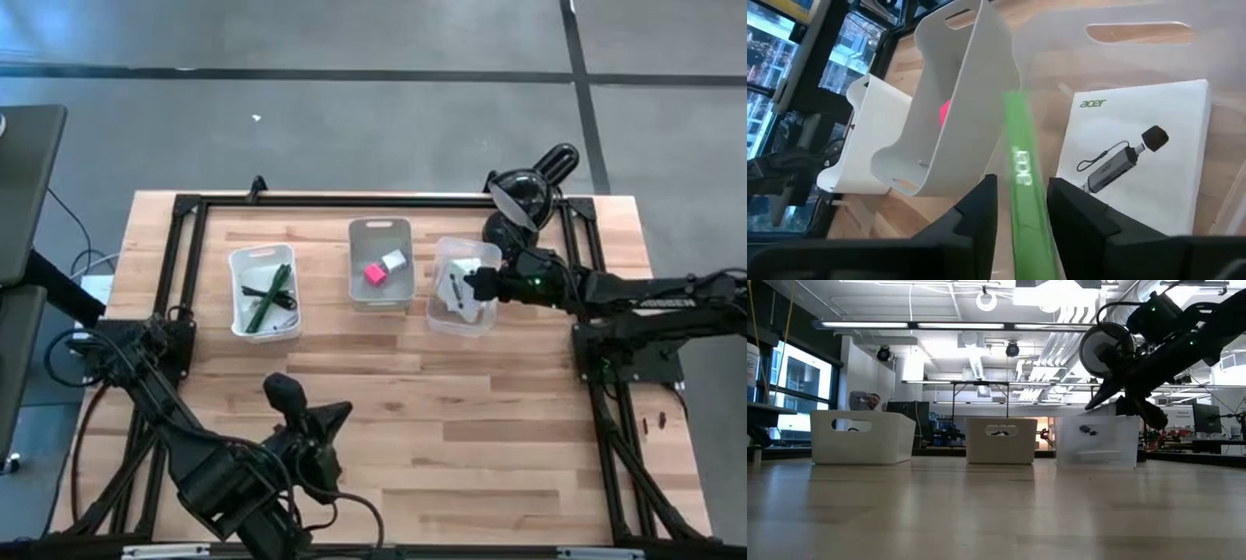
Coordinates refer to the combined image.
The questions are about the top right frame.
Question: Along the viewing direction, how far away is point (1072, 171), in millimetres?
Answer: 205 millimetres from the camera.

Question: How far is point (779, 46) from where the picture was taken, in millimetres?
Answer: 2537 millimetres or so.

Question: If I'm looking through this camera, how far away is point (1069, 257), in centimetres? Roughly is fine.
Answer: It's 8 centimetres away.

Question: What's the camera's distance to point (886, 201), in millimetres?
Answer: It's roughly 427 millimetres from the lens.

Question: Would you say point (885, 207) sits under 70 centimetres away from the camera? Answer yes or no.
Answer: Yes.

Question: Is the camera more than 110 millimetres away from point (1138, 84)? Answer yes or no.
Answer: Yes.

